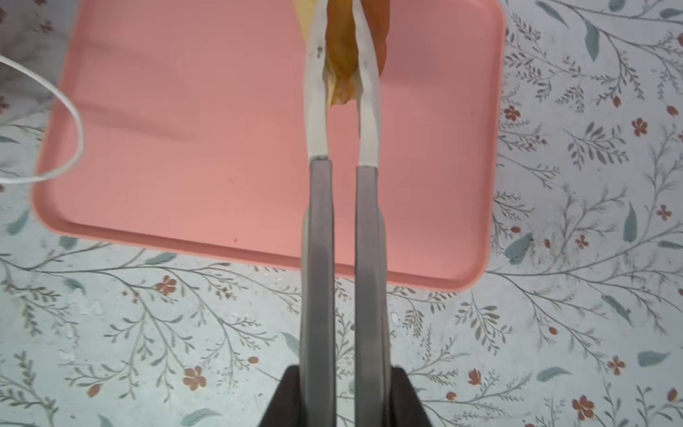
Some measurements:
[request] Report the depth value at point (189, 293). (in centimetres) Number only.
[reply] 26.7
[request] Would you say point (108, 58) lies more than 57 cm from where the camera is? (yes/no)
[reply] No
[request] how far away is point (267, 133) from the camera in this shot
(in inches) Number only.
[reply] 11.0
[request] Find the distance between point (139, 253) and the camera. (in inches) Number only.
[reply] 10.6
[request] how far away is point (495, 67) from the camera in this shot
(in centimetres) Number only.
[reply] 29.0
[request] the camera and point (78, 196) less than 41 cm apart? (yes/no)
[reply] Yes
